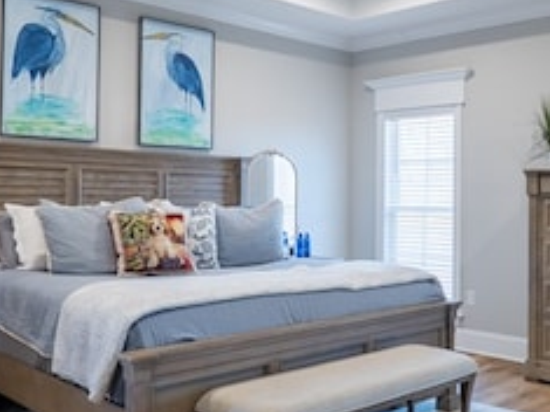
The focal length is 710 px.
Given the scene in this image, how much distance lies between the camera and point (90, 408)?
3.07m

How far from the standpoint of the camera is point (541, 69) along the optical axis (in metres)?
5.02

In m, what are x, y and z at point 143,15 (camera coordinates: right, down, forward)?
(-0.89, -1.35, 5.20)

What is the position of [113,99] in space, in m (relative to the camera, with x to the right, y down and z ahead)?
(-1.07, -0.73, 5.08)

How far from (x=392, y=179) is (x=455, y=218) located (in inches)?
31.4

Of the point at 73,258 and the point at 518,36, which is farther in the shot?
the point at 518,36

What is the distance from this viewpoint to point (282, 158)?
19.6 ft

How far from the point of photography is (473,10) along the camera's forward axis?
5.24m

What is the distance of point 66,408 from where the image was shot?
3.24 m

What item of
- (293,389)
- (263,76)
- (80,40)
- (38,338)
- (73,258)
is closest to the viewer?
(293,389)

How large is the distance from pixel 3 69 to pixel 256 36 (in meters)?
2.01

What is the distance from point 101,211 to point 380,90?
9.59 feet

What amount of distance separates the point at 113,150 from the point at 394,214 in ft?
8.07

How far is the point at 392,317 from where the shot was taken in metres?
3.62

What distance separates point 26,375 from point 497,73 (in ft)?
12.5

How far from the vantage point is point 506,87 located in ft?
17.2

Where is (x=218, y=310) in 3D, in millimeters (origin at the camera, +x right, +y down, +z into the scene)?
(-214, 432, 3045)

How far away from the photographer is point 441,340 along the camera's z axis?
391 cm

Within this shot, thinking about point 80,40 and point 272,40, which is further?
point 272,40

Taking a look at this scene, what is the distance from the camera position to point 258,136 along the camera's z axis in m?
5.86

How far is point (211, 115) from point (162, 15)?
808mm

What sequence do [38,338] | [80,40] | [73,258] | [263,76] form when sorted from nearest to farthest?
[38,338] → [73,258] → [80,40] → [263,76]
